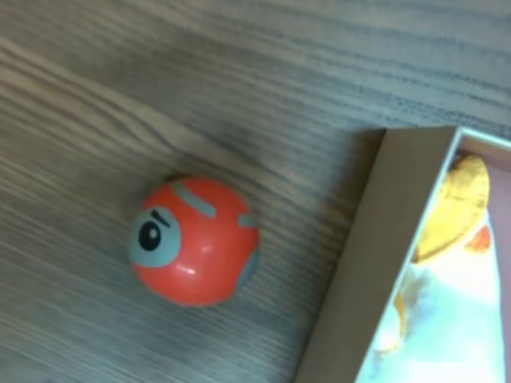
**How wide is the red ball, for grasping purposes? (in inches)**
2.1 inches

